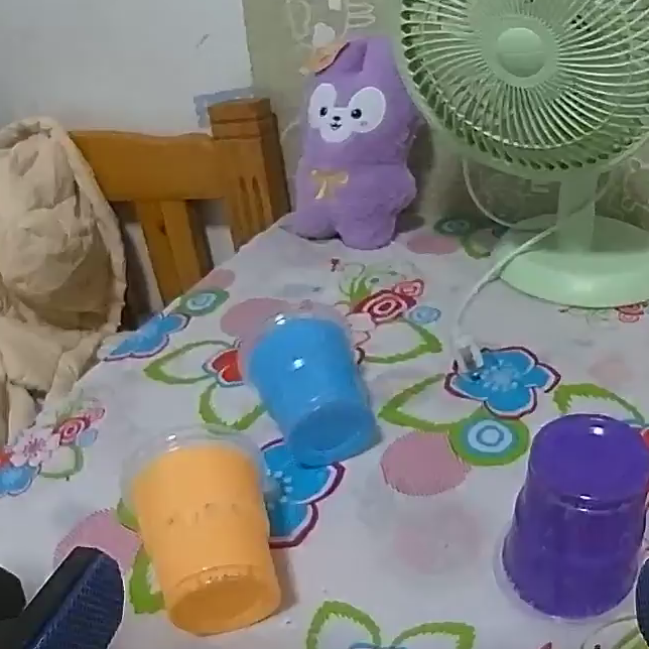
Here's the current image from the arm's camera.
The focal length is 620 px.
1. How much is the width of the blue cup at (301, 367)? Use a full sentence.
The blue cup at (301, 367) is approximately 0.058 m in width.
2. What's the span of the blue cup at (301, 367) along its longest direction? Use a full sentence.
From one end to the other, the blue cup at (301, 367) is roughly 0.097 m.
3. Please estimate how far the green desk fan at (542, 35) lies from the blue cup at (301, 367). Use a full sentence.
The 3D distance between the green desk fan at (542, 35) and the blue cup at (301, 367) comes to 0.266 m.
